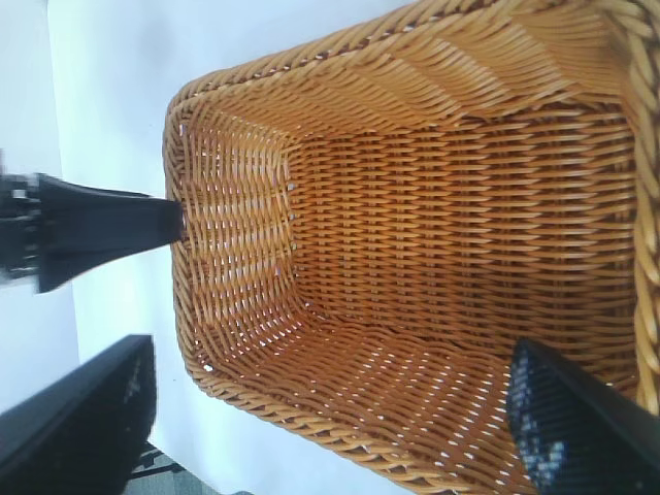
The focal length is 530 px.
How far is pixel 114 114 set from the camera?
563 millimetres

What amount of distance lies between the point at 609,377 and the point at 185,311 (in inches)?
9.32

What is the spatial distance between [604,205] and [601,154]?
0.022 meters

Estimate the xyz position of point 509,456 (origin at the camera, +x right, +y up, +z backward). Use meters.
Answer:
(0.069, -0.086, -0.207)

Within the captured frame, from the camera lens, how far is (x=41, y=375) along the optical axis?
0.722m

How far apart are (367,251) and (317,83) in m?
0.111

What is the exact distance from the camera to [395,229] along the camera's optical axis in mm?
305

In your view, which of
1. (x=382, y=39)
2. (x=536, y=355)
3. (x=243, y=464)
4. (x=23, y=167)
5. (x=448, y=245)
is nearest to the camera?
(x=536, y=355)

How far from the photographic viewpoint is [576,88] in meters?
0.222

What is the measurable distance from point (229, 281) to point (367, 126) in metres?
0.138

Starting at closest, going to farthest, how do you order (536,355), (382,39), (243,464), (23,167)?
(536,355) → (382,39) → (243,464) → (23,167)

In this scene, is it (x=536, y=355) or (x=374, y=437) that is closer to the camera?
(x=536, y=355)

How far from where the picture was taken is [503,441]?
216 mm

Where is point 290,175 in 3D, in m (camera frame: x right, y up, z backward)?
(-0.030, 0.041, -0.361)

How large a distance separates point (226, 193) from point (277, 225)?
0.042 metres

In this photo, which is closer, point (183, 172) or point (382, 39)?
point (382, 39)

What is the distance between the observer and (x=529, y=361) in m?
0.111

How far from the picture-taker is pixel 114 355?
10.4 cm

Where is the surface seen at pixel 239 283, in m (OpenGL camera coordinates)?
(-0.063, -0.032, -0.355)

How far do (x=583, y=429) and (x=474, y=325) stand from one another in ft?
0.609

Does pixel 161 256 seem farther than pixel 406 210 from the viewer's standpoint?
Yes

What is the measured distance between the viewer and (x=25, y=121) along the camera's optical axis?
26.35 inches

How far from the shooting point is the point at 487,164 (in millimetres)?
263
